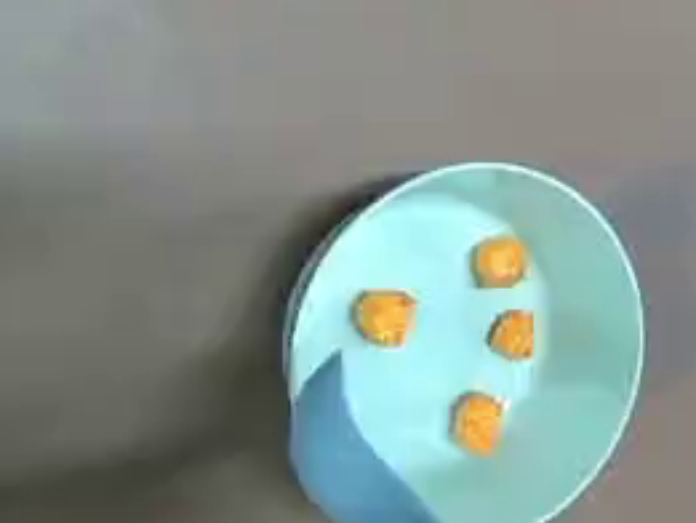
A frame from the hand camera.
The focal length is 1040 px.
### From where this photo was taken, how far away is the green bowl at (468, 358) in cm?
Looks like 35.6cm.

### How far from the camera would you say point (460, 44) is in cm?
About 34.6cm.

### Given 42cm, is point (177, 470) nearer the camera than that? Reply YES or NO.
YES

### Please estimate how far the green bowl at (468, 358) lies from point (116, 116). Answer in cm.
Estimated: 13.7cm.

